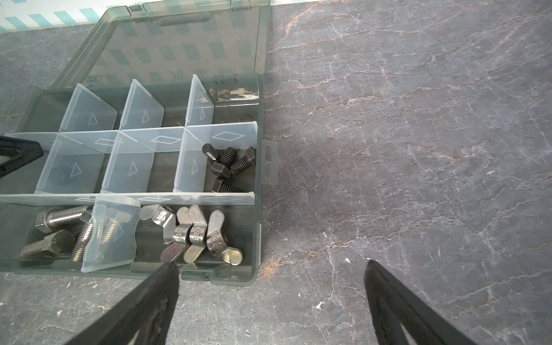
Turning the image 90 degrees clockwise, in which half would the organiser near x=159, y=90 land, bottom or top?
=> Top.
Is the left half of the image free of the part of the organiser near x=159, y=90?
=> No.
